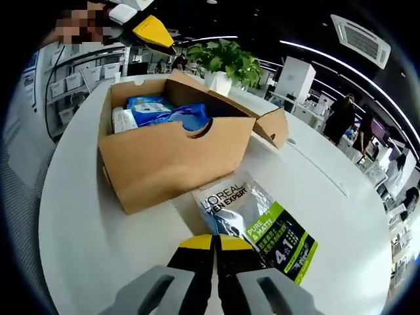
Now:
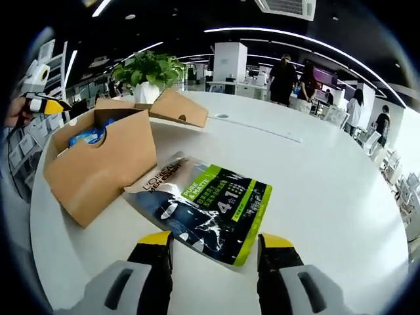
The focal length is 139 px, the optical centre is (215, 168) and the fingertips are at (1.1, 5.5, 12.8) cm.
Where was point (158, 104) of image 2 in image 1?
[265, 118]
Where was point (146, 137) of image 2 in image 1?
[239, 146]
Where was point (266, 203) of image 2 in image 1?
[310, 260]
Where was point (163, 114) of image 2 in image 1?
[263, 128]
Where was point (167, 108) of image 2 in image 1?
[269, 123]
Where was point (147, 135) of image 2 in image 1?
[241, 144]
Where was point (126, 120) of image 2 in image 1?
[235, 121]
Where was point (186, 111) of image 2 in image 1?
[276, 131]
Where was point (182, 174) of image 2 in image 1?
[247, 205]
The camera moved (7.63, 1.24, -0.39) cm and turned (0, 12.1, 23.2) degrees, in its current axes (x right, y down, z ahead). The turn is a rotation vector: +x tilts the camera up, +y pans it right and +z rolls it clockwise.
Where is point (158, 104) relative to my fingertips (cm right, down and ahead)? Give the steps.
Match in image 1: (265, 118)
Lens distortion: too large to triangulate
Depth: about 16.0 cm
Right of the camera: about -7.6 cm
Down from the camera: about -8.6 cm
Offset = (right, down, depth) - fingertips = (-7.6, -8.6, 16.0) - (1.1, 5.5, 12.8) = (-8.7, -14.1, 3.2) cm
Between the fingers? no
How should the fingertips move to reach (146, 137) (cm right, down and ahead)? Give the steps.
Match in image 1: (239, 146)
Lens distortion: too large to triangulate
Depth: about 16.8 cm
Right of the camera: about -9.4 cm
Down from the camera: about -4.3 cm
Offset = (right, down, depth) - fingertips = (-9.4, -4.3, 16.8) - (1.1, 5.5, 12.8) = (-10.5, -9.8, 4.0) cm
Between the fingers? no
